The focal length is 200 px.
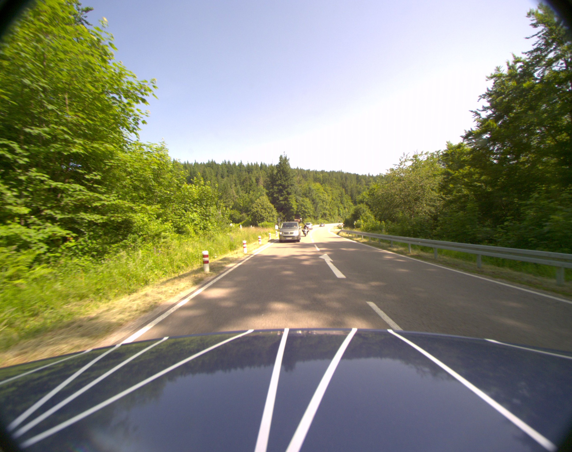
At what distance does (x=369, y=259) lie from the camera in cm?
938

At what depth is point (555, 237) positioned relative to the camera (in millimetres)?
6819

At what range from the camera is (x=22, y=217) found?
449 centimetres

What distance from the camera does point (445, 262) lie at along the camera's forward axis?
334 inches

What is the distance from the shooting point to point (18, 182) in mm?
4537

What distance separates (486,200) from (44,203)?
29.6 m

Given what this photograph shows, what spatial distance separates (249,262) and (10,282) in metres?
6.56

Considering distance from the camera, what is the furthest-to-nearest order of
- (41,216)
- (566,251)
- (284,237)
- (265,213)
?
(265,213)
(284,237)
(566,251)
(41,216)

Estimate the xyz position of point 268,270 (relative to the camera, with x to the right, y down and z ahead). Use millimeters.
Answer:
(-726, 1618, 7763)

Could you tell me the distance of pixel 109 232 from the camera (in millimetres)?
6973

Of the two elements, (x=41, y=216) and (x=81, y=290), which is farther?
(x=41, y=216)

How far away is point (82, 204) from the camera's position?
5.46 m

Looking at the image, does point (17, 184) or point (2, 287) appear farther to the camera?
point (17, 184)

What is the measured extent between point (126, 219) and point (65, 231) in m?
1.75

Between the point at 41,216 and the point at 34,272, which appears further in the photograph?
the point at 41,216

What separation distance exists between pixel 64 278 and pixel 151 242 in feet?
13.0

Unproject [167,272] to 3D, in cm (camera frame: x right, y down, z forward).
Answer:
(-442, 164, 744)

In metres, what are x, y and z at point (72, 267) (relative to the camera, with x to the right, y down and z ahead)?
(-5.43, 0.99, 5.08)

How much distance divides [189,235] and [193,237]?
0.99 ft

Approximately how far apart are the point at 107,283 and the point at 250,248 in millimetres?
9326

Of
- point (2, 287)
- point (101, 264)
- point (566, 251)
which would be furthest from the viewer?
point (566, 251)

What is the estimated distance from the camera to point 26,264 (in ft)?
13.9

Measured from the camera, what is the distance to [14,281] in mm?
3986
